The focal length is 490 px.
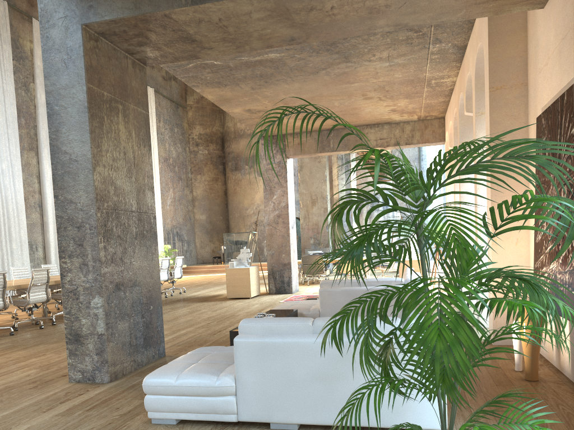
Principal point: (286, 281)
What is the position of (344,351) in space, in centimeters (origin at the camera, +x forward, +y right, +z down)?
(311, 36, 44)

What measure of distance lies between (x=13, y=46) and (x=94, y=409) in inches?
599

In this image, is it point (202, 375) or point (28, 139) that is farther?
point (28, 139)

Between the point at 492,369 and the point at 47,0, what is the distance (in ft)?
17.2

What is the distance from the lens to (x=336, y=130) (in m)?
11.5

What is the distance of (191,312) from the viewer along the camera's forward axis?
31.3 feet

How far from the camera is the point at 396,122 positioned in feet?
36.6

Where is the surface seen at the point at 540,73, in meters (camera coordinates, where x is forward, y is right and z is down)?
(4.69, 2.41, -1.99)

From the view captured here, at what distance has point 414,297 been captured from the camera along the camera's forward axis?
68.8 inches

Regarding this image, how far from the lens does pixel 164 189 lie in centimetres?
2389

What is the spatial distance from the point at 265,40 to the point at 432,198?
360cm

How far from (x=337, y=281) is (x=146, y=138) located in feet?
9.63

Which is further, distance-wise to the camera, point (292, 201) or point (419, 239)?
point (292, 201)

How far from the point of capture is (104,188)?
4649 mm

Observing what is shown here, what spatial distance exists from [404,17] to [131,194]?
124 inches

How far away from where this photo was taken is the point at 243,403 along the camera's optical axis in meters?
3.30

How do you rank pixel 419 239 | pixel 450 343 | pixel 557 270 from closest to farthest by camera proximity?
pixel 450 343 → pixel 419 239 → pixel 557 270

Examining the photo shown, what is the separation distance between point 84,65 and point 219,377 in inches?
123

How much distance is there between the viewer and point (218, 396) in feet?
11.0

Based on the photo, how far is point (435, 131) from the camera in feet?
36.0

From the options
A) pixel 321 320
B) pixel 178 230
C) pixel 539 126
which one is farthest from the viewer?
pixel 178 230

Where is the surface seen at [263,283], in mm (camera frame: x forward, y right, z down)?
(15982, -755, 48)
